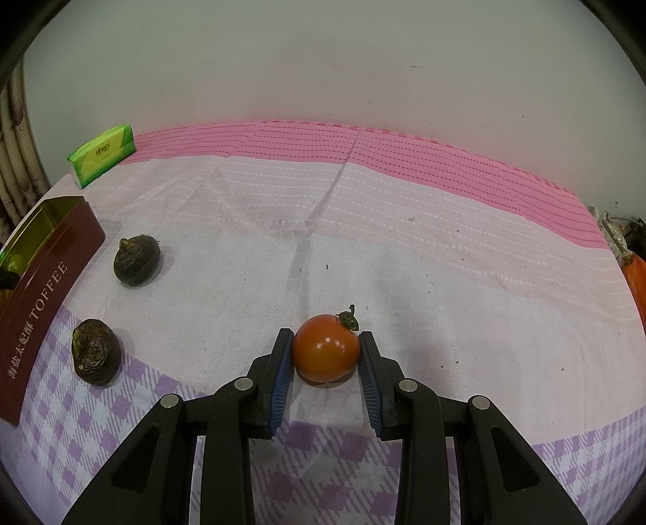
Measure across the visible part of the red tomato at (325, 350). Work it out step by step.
Real size ≈ 3.1 cm
Edges: (321, 314), (330, 382)
Size in pixels = √((330 − 321)² + (382 − 314)²) = 69 px
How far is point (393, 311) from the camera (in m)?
0.142
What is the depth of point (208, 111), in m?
0.361
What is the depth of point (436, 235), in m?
0.189
